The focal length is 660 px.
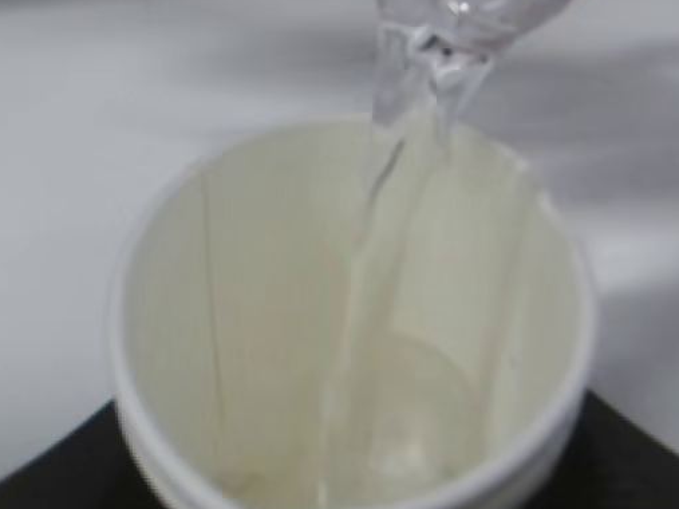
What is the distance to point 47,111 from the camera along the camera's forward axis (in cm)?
32.0

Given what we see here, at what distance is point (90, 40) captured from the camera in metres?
0.365

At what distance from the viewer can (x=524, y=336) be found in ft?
0.351

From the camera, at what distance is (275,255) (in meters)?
0.123

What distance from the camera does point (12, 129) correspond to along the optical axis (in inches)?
12.23

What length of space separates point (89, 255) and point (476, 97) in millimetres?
187

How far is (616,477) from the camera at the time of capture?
0.075 meters

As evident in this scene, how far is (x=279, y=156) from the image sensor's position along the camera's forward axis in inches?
4.43

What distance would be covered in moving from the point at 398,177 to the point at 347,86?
0.214 meters

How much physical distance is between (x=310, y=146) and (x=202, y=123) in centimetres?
20.7

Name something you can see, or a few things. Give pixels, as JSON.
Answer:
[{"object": "cup", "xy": [352, 477]}]

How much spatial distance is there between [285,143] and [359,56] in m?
0.246

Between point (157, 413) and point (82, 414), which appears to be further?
point (82, 414)

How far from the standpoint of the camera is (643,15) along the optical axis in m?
0.357

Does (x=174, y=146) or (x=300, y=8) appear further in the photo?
(x=300, y=8)

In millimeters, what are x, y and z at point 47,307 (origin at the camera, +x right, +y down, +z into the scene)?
(-103, 19, 236)

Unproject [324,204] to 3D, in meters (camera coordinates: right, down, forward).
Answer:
(-0.003, -0.009, 0.122)

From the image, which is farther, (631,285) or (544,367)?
(631,285)
